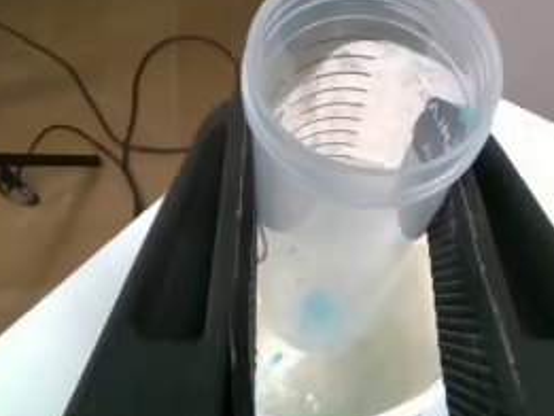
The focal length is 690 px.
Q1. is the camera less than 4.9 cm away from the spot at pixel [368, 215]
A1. nope

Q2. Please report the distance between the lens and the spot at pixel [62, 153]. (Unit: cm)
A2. 122.8 cm

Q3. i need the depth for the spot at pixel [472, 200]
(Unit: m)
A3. 0.097 m

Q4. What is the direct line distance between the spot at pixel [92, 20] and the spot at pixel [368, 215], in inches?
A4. 63.8 in

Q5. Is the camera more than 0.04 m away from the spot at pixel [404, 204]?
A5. yep

